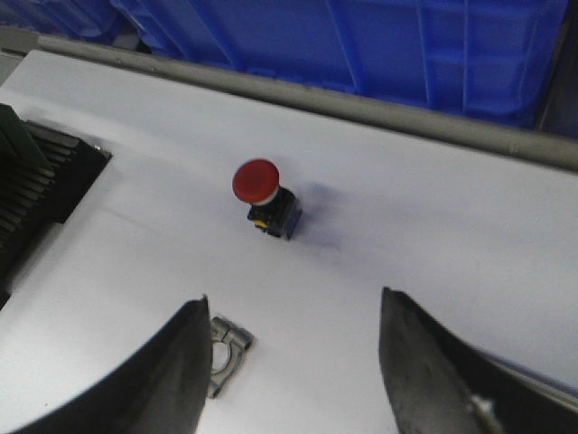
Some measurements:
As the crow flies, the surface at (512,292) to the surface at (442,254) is 5.5 centimeters.
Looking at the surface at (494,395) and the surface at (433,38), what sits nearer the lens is the surface at (494,395).
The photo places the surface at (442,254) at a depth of 35.1 centimeters.
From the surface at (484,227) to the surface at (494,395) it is 30.9 centimeters.
